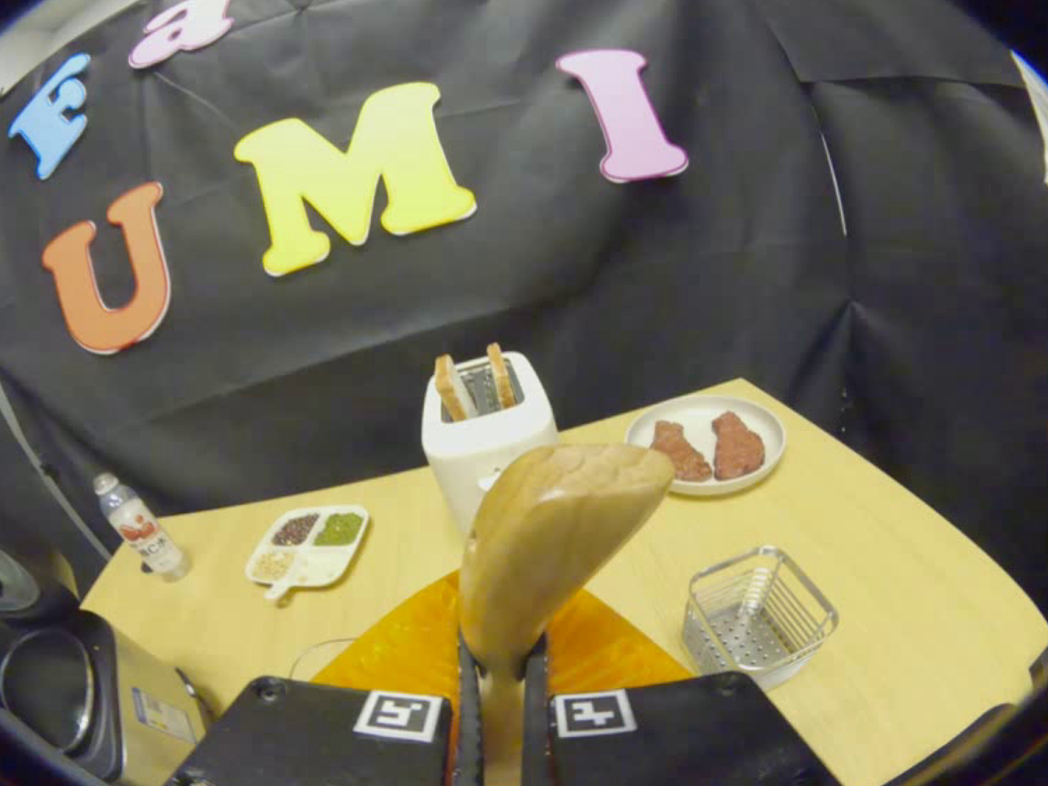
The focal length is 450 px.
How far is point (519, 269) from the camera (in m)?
0.666
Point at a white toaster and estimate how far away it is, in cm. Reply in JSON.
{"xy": [477, 444], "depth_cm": 38.0}
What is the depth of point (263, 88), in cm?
49.9
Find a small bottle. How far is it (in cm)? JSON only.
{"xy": [135, 523], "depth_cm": 41.8}
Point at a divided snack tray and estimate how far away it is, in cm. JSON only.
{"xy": [297, 562], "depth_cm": 46.7}
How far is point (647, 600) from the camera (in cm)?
33.6
